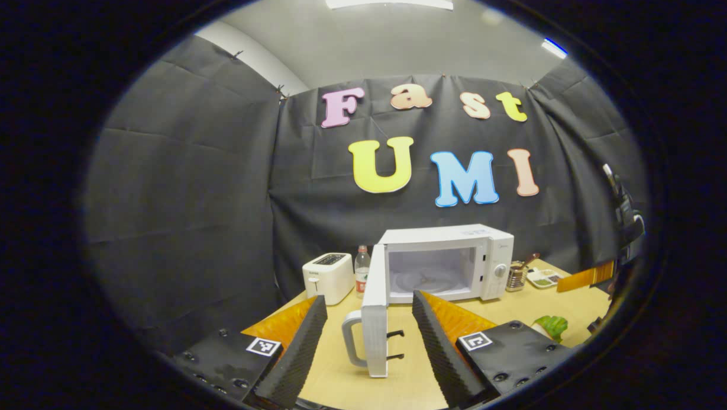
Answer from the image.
- 3D distance between the surface at (433, 285) and the white two-slot toaster near (328, 277): 15.4 in.
- 3D distance between the surface at (221, 209) and the surface at (459, 218): 45.5 in.
- 3D distance between the surface at (491, 124) and the surface at (250, 147): 55.9 in.
- 3D distance between the surface at (267, 275) and the surface at (470, 309): 38.8 in.
- the surface at (491, 124) or the white two-slot toaster near (328, 277) farther away: The surface at (491, 124).
- the surface at (250, 147) camera distance: 34.7 in.
- camera depth of the surface at (470, 309): 18.1 in.
